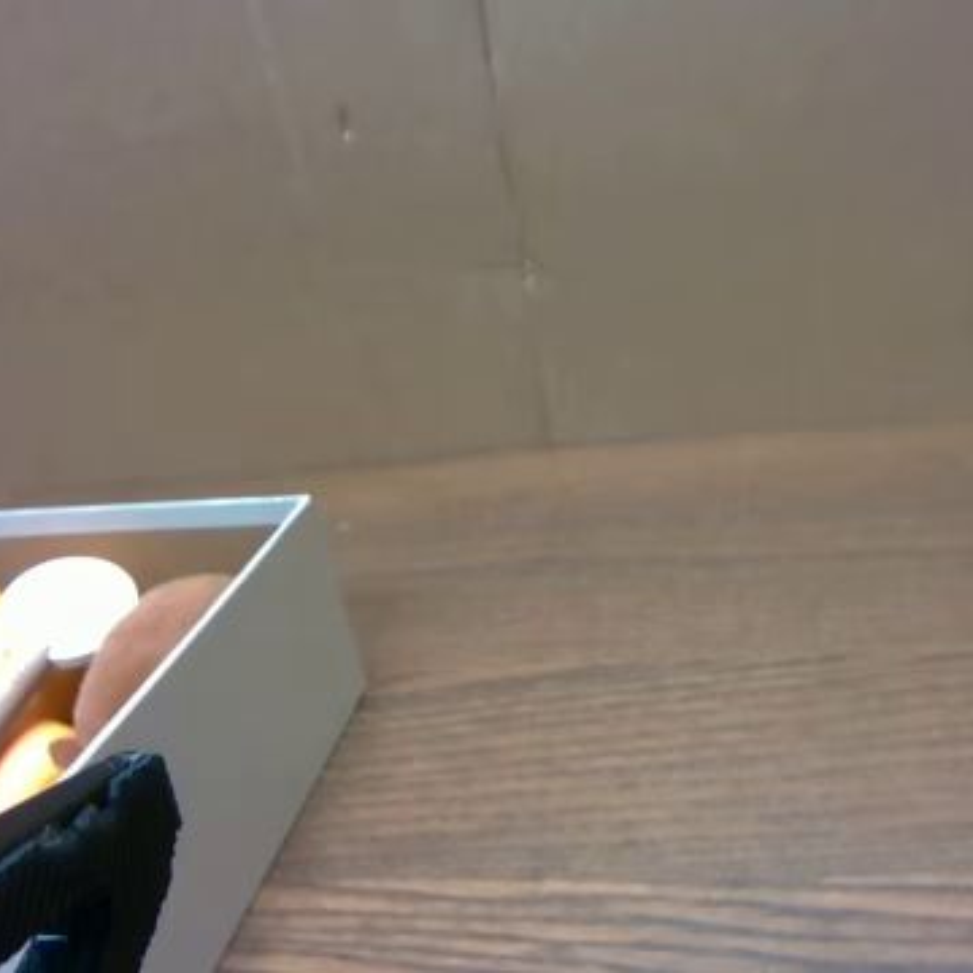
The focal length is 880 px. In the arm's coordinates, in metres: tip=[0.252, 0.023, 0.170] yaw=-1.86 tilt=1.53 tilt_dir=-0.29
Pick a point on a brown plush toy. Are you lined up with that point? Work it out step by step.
Brown plush toy: at (150, 631)
Where the gripper would land, going straight down: below the picture
Error right in the picture ≈ -0.169 m
Error up in the picture ≈ 0.190 m
Picture right, in the arm's axes = (cos(yaw), sin(yaw)) = (cos(-1.86), sin(-1.86)) = (-0.285, -0.958)
Picture up, in the arm's axes = (-sin(yaw), cos(yaw)) = (0.958, -0.285)
Move = error right × picture right + error up × picture up = -0.169 × (-0.285, -0.958) + 0.190 × (0.958, -0.285) = (0.230, 0.108) m
Goal = tip + move = (0.252, 0.023) + (0.230, 0.108) = (0.482, 0.131) m
Distance to move = √(0.230² + 0.108²) = 0.254 m
Lined up (within 0.02 m)? 0.254 ≥ 0.02, so no
